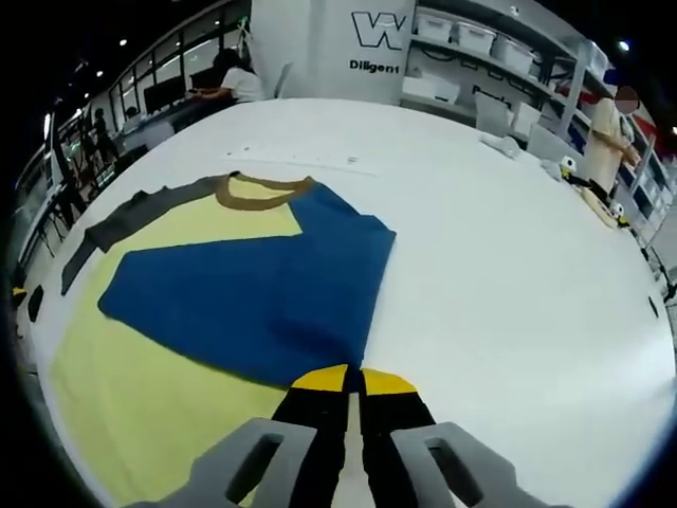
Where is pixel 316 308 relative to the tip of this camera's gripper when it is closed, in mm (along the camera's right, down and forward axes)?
(-35, -26, 22)

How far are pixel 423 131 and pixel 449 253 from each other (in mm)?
423

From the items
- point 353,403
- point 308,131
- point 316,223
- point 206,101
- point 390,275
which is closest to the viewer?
point 353,403

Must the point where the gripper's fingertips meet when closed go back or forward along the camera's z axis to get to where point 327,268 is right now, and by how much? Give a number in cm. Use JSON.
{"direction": "forward", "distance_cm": 4.7}

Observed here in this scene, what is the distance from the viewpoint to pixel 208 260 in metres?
0.174

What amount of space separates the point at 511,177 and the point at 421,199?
30.4 cm

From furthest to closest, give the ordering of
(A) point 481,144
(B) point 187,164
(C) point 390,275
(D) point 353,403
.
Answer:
(A) point 481,144
(B) point 187,164
(C) point 390,275
(D) point 353,403

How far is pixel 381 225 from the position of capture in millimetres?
212

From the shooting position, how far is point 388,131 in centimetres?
43.0

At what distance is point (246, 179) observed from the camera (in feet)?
0.857

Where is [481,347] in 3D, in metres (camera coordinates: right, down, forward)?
(0.101, 0.064, 0.142)

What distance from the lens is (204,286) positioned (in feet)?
0.515

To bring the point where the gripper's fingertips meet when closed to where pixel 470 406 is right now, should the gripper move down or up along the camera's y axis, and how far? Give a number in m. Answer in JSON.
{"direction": "down", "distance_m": 0.042}

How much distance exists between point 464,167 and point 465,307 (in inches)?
11.90

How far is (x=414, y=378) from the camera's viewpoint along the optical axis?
5.09 inches

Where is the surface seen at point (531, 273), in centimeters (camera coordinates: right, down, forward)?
(20.6, 1.0, 19.4)

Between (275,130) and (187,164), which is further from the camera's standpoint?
(275,130)

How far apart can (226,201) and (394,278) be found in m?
0.210

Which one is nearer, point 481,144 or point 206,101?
point 481,144

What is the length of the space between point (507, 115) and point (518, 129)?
9.03 inches

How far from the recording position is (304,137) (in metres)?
0.378

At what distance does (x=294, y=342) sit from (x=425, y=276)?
4.64 inches

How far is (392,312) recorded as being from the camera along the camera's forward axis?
0.526 ft

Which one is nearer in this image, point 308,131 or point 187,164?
point 187,164

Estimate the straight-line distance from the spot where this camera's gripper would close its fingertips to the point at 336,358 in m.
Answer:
0.020

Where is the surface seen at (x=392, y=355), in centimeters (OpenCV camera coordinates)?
(2.8, 6.0, 14.0)

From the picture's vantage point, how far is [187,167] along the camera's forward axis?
30.7cm
